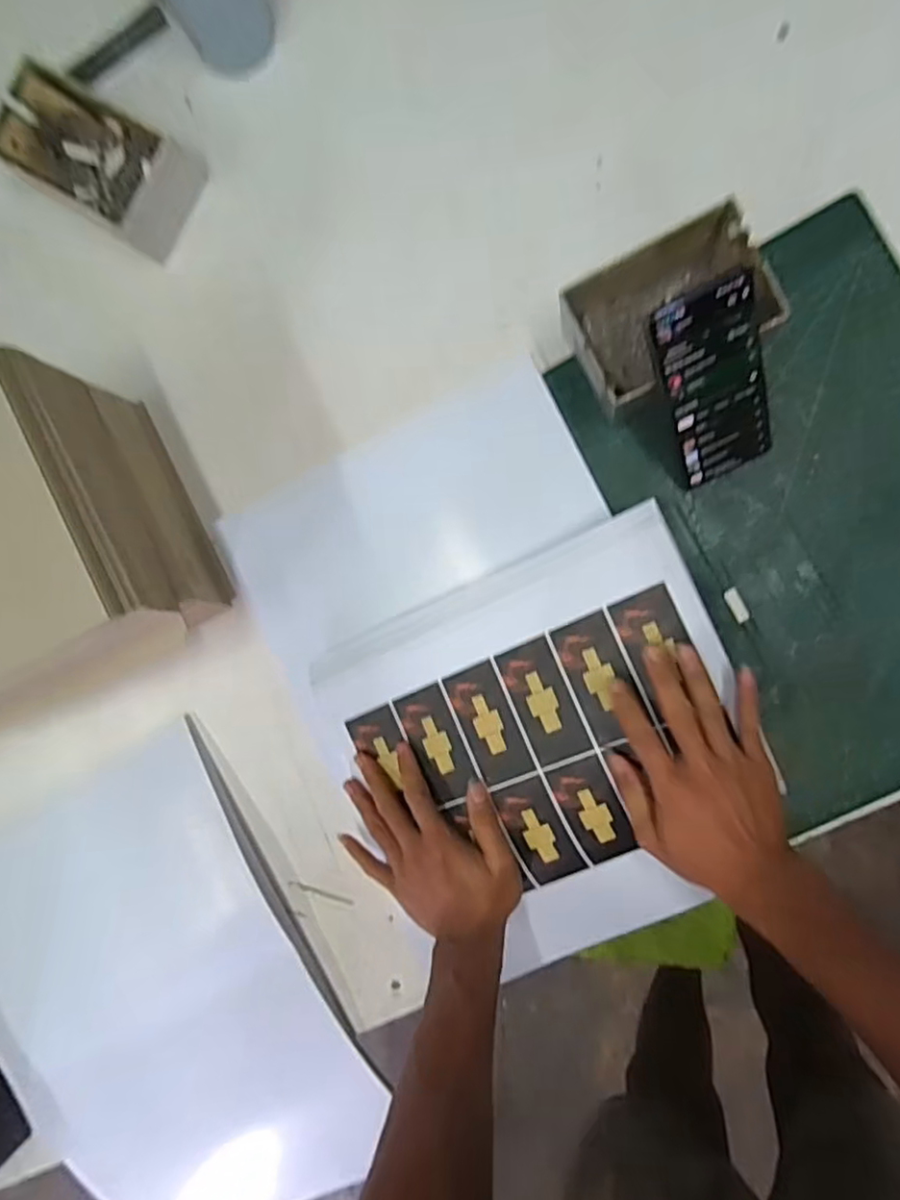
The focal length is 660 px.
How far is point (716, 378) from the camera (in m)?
0.477
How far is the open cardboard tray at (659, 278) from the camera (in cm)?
51.1
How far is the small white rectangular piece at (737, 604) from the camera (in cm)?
54.7
